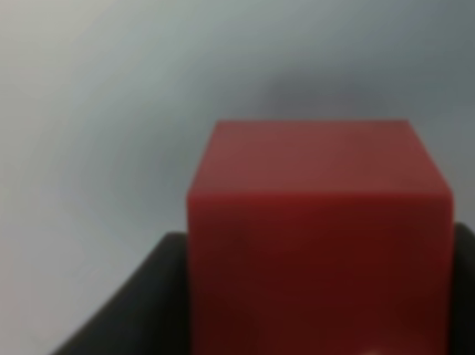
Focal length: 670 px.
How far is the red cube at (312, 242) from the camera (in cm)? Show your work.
Real span: about 4.2 cm
Opposite edges: (189, 242), (452, 242)
Span in pixels = 452 - 189 = 263 px
Depth = focal length * real span / span in pixels = 670 * 4.2 / 263 = 10.7 cm
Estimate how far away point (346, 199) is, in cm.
10.5
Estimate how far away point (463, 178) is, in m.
0.178
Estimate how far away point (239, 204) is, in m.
0.105
